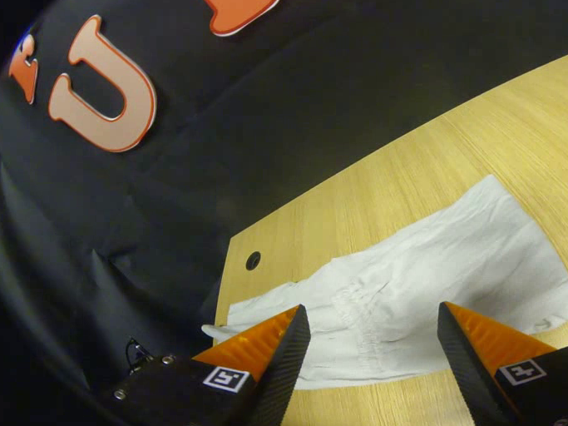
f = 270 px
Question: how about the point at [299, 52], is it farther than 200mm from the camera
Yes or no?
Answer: yes

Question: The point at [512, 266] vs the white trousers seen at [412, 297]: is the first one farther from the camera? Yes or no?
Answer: no

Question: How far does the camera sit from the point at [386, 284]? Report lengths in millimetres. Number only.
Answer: 310

